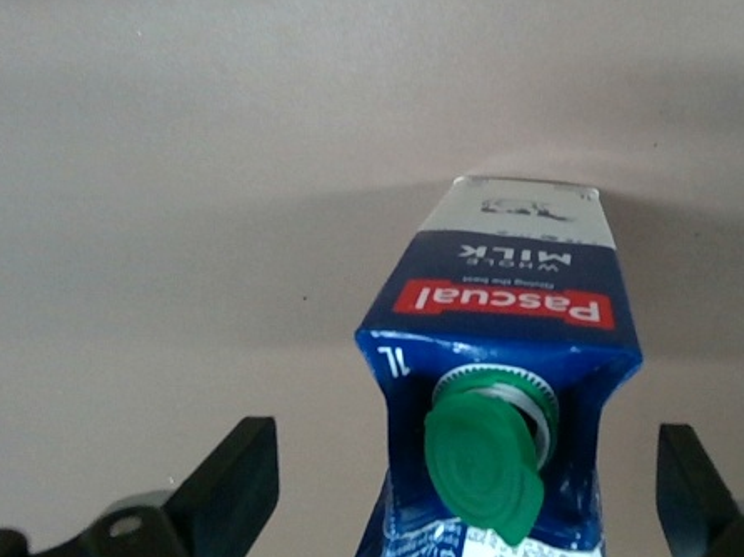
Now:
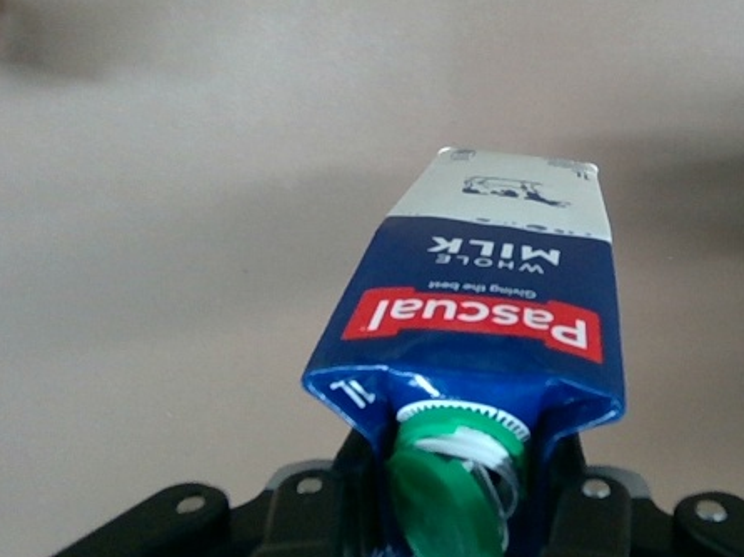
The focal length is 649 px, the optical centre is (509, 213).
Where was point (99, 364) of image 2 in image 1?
[76, 402]
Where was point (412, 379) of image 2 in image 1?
moved
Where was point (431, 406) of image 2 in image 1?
moved
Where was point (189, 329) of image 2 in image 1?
[211, 370]
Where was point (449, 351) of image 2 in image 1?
moved
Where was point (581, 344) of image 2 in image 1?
moved
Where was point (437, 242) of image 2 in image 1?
moved
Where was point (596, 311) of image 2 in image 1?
moved
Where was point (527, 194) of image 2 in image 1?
moved
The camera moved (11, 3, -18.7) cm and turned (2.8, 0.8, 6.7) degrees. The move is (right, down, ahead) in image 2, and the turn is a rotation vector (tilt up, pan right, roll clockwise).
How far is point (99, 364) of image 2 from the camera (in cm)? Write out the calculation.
Same point in image 1: (76, 402)
Lens distortion: small
Without the rotation = (76, 402) rotated by (-2.8, -0.8, -6.7) degrees = (83, 490)
Shift in y = 490 - 364 = 126 px
Pixels from centre = 490 - 213 = 277 px
Depth = (focal length * move down - pixels from centre * move ahead) / shift = (649 * 3 - 277 * (-18.7)) / 126 = (1947 - (-5179.9)) / 126 = 7126.9 / 126 = 56.6 cm
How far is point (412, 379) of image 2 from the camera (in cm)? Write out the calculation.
Same point in image 1: it moved, so can't triangulate
Depth by eye ~ 12.9 cm
